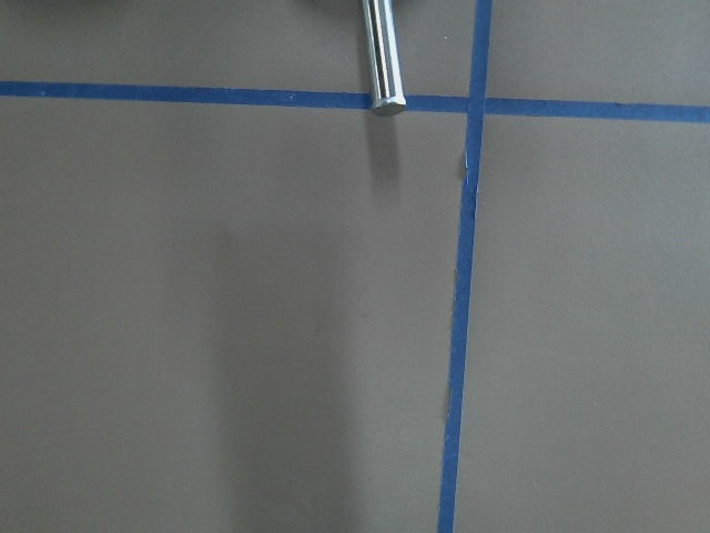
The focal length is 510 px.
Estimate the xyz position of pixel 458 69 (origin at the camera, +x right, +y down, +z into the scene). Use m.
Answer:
(0.064, -0.123, 0.323)

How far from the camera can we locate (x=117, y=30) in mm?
337

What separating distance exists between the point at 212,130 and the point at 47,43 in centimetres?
12.7

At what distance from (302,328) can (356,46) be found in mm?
185

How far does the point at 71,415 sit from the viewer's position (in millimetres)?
356

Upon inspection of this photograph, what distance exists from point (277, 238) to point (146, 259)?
9.1cm

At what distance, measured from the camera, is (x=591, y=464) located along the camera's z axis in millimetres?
332

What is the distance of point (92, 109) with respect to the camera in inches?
13.46

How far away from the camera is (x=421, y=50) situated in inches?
12.76

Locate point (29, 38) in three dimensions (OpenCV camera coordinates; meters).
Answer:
(-0.219, -0.152, 0.342)

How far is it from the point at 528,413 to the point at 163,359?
245mm

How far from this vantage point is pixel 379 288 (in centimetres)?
33.5

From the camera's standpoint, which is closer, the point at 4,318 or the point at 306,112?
the point at 306,112

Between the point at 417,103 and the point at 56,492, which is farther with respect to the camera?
the point at 56,492

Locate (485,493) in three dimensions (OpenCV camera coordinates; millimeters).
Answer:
(85, 151, 338)

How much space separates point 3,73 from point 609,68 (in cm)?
39.6

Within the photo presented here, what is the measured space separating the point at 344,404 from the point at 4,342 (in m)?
0.241

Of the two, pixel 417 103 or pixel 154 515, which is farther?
pixel 154 515

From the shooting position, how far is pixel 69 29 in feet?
1.115

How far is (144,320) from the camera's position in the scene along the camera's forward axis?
0.348 metres

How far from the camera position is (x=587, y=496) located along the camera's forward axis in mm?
333
